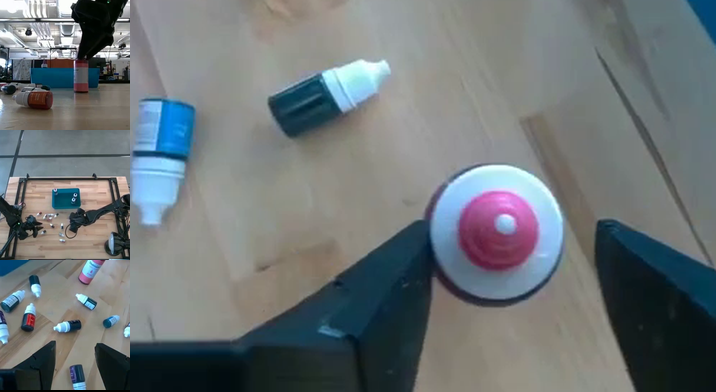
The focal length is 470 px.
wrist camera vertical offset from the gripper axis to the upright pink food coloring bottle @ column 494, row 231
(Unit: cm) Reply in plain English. 1.2 centimetres up relative to the gripper axis.
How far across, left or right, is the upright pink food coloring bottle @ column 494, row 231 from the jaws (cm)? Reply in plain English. That's 0.8 centimetres left.
